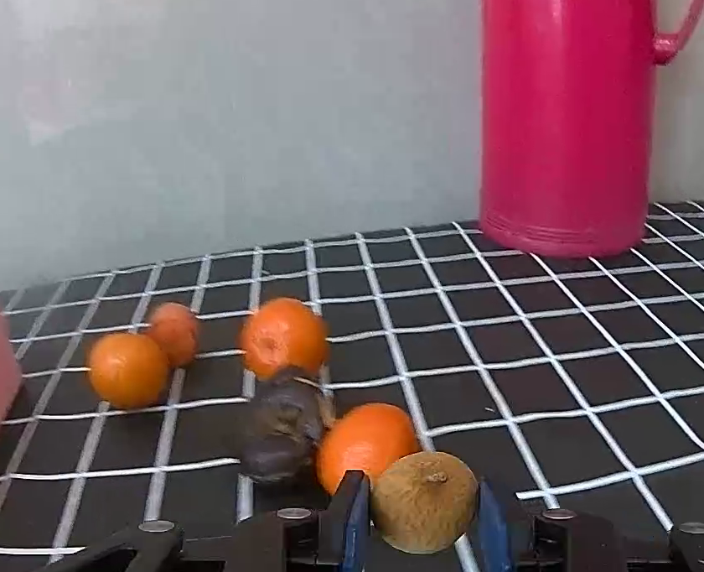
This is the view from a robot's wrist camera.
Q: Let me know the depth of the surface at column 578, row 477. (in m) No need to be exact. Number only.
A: 0.23
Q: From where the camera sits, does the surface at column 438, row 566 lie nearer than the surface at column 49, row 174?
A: yes
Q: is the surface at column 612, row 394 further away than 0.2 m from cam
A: yes
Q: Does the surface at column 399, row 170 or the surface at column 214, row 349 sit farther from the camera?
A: surface at column 399, row 170
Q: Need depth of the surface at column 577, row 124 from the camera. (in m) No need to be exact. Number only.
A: 0.40
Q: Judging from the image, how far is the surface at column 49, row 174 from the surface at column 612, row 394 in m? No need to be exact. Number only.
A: 0.45
